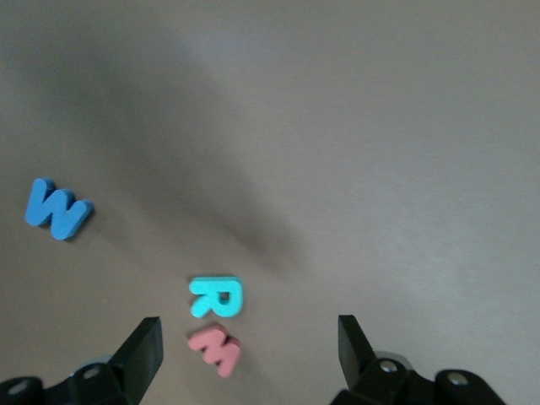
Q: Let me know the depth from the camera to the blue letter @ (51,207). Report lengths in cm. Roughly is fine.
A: 21
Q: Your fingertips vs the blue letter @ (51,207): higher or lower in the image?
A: lower
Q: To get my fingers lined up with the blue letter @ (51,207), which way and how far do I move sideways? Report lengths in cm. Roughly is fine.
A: 13 to the left
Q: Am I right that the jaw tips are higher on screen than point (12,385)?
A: yes
